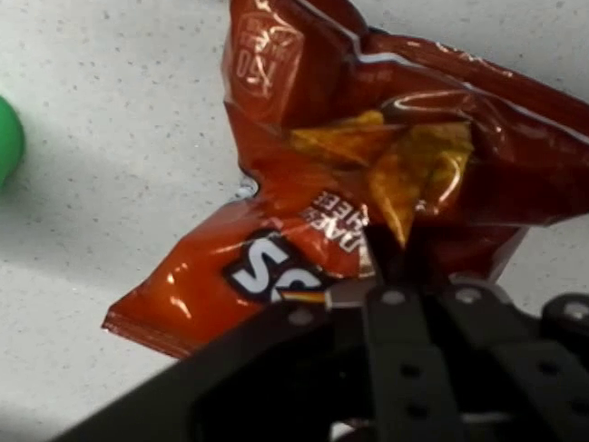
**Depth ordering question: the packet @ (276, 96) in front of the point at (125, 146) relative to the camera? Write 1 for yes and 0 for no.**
1

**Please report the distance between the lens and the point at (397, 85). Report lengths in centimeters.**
16.7 centimeters

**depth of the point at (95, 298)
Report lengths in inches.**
17.5 inches

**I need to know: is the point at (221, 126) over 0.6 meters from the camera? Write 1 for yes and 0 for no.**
0

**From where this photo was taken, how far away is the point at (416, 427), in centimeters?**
8.5 centimeters

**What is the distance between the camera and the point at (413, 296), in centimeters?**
12.5 centimeters

